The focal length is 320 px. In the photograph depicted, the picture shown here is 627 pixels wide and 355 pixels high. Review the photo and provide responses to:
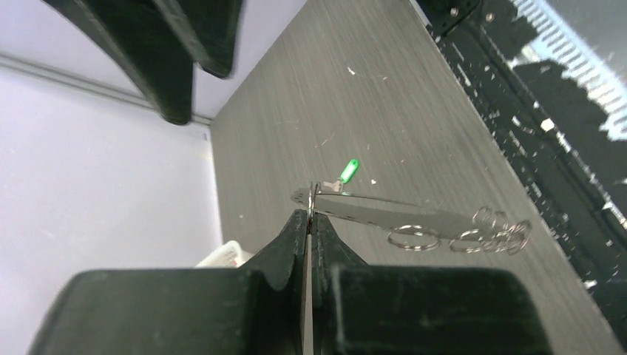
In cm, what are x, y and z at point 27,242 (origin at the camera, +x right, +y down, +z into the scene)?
(-57.6, 12.6, 63.7)

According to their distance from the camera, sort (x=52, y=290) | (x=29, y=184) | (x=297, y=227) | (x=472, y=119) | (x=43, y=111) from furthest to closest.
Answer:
(x=43, y=111) > (x=29, y=184) > (x=52, y=290) > (x=472, y=119) > (x=297, y=227)

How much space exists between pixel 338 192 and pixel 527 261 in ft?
1.024

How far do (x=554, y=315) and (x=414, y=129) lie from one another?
297mm

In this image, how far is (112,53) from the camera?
14.5 centimetres

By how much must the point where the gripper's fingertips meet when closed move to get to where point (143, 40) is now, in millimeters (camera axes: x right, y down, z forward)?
(-80, -85, 3)

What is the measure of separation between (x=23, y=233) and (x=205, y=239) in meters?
0.390

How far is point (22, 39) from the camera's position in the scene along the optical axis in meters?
0.746

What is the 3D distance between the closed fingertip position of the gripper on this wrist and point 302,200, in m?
0.520

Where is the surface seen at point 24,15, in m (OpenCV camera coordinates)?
(-0.636, -0.362, 0.699)

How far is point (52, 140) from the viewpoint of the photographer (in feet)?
2.498

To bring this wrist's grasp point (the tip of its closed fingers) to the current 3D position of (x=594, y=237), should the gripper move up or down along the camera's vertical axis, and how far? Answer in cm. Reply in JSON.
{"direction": "down", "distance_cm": 4.2}

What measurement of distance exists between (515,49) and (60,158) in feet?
3.078

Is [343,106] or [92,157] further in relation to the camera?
[92,157]

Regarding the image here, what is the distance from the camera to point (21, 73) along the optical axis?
2.581ft

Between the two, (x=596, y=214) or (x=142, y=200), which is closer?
(x=596, y=214)

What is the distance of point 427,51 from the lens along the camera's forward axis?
509mm

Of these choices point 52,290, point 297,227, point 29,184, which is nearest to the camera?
point 297,227

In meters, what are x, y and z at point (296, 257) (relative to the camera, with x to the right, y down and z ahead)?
(-0.005, 0.022, 0.090)

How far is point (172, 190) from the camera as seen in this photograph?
909 millimetres

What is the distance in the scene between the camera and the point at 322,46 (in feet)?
2.323

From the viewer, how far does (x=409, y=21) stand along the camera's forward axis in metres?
0.545

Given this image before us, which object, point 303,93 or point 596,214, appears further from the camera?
point 303,93

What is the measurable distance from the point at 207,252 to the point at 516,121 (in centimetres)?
78.3

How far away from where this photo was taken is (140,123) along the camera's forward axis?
945 mm

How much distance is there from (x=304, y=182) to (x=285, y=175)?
0.071 meters

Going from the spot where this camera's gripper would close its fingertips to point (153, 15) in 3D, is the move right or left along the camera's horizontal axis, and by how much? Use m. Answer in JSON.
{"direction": "left", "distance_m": 0.080}
